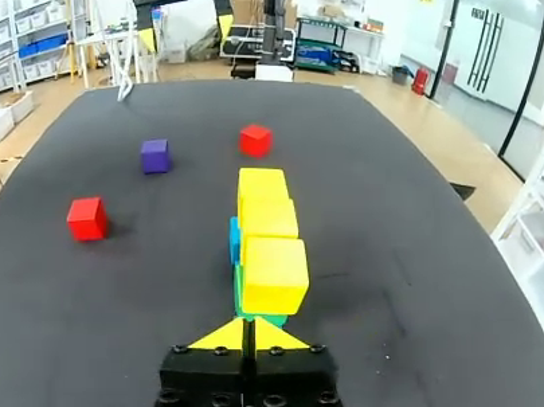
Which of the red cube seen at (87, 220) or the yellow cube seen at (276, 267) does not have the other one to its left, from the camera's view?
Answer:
the red cube
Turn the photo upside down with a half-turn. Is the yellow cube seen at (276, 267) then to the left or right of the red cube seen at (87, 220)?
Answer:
left
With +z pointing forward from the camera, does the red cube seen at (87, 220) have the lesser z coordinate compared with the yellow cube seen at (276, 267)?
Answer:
no
